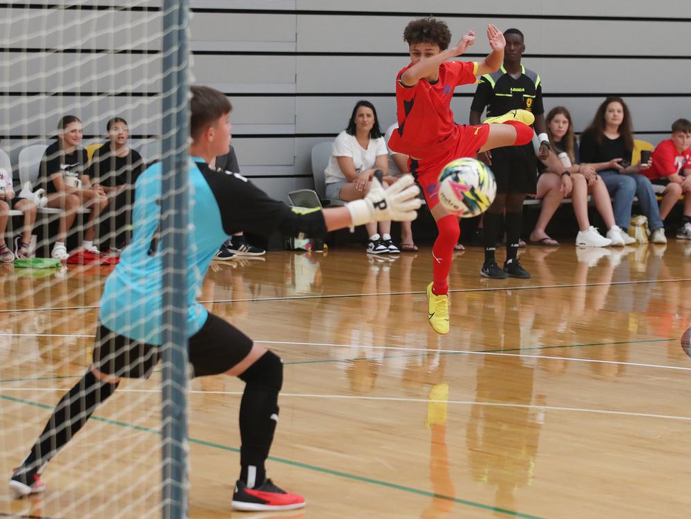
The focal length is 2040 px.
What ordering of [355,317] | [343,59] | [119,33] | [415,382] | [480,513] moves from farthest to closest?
1. [343,59]
2. [119,33]
3. [355,317]
4. [415,382]
5. [480,513]

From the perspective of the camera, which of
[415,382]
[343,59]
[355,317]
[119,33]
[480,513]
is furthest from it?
[343,59]

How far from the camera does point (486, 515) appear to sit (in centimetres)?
628

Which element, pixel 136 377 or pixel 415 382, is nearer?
pixel 136 377

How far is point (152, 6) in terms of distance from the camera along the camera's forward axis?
1768cm

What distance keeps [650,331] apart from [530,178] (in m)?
3.95

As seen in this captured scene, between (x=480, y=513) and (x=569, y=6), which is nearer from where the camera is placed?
(x=480, y=513)

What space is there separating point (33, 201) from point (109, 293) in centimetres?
1060

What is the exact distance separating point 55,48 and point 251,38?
3.00 m

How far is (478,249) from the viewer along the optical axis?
65.7 feet

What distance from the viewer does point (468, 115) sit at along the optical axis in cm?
2166

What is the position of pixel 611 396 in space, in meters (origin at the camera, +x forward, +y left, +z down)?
(9.21, -1.20, 0.62)

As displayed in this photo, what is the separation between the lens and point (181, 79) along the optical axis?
4.94 metres

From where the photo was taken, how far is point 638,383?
969 cm

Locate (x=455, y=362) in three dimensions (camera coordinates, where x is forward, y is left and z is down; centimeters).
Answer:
(1045, -56, 53)

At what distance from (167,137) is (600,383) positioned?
16.4 feet

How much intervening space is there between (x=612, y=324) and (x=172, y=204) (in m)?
7.82

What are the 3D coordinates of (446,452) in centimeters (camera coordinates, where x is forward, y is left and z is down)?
(753, -37, 71)

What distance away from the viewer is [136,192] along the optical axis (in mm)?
6295

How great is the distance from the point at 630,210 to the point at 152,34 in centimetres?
634

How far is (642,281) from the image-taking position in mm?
16075

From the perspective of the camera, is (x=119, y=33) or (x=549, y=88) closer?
(x=119, y=33)

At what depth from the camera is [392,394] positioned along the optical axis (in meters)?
9.17
